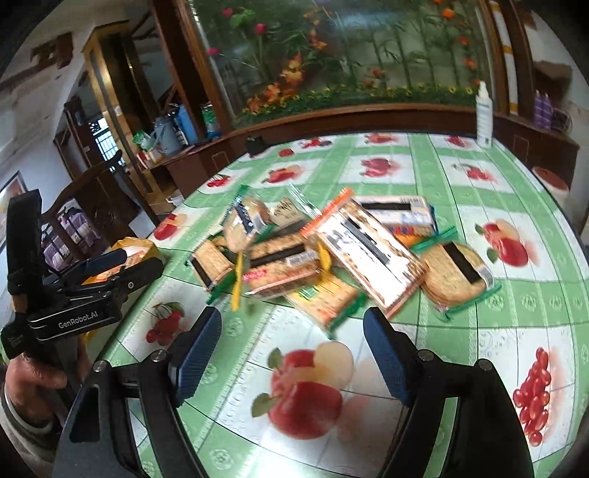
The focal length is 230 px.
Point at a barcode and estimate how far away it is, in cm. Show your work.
Position in the image: (307, 256)
Edges: (286, 264), (316, 253)
Size in the image = sqrt((316 - 286)**2 + (264 - 253)**2) = 32 px
Actual size ~ 3.0 cm
Distance from the camera = focal length * actual size / size in the image = 230 * 3.0 / 32 = 21.6 cm
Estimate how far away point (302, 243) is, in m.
0.227
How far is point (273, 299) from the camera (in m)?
0.233
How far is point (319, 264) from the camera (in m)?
0.203
